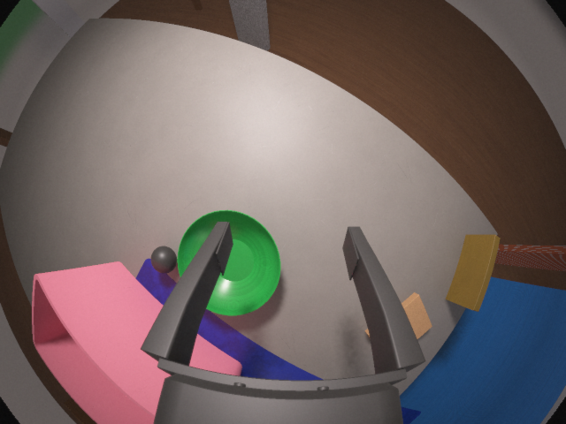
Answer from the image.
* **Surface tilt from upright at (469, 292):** 0°
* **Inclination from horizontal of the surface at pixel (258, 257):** 35°
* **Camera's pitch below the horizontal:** 85°
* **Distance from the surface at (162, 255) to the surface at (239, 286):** 114 millimetres
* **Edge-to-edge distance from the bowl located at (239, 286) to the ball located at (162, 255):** 19 millimetres
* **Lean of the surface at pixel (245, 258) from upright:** 90°
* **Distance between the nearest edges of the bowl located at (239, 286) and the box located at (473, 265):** 299 millimetres
